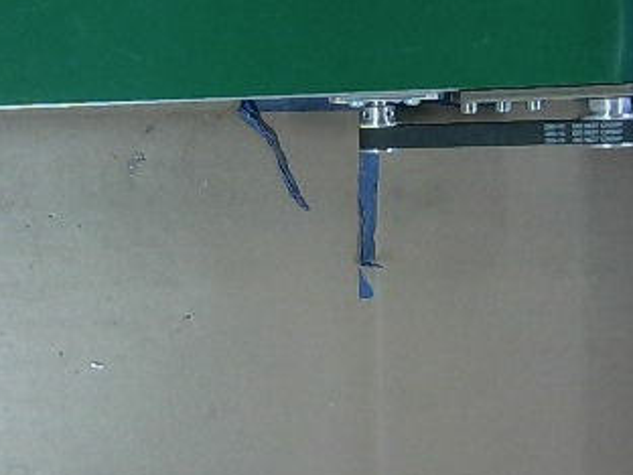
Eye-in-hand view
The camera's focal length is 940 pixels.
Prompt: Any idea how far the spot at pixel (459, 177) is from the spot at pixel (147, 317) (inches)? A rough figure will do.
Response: about 7 in

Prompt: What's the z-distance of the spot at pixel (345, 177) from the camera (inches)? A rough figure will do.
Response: about 19 in

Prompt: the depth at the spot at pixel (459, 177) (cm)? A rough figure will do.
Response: about 48 cm

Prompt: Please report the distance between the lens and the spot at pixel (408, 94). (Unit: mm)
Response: about 403 mm

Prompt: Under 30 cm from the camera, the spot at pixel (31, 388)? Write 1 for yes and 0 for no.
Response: 0

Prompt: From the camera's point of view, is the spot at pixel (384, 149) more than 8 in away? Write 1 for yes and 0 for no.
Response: 1

